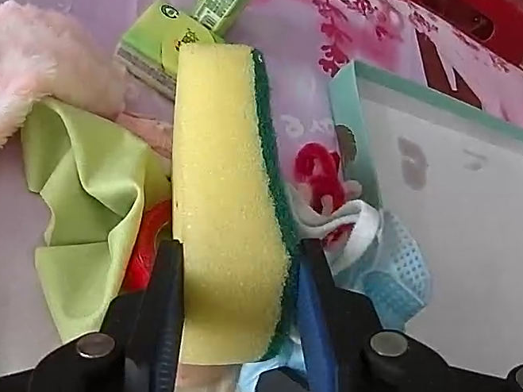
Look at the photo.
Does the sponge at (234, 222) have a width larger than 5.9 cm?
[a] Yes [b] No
b
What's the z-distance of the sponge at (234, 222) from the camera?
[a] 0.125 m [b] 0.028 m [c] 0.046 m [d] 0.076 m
a
